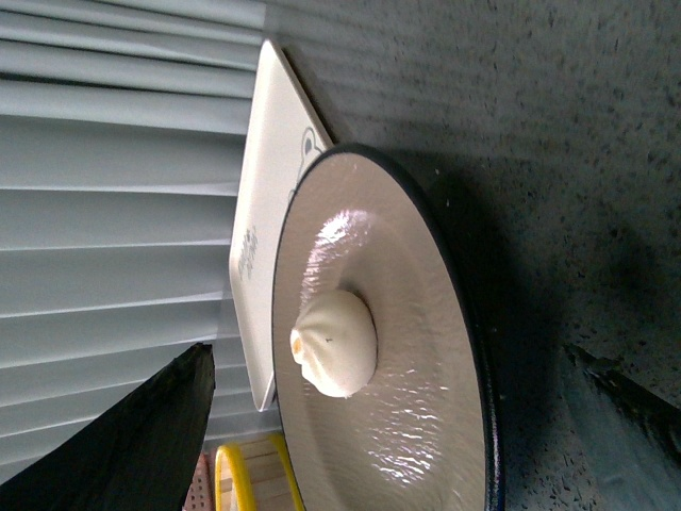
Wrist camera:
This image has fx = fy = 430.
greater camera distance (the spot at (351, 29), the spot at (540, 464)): The spot at (351, 29)
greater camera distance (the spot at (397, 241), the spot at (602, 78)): The spot at (397, 241)
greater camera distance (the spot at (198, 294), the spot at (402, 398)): The spot at (198, 294)
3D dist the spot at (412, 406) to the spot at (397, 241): 83 mm
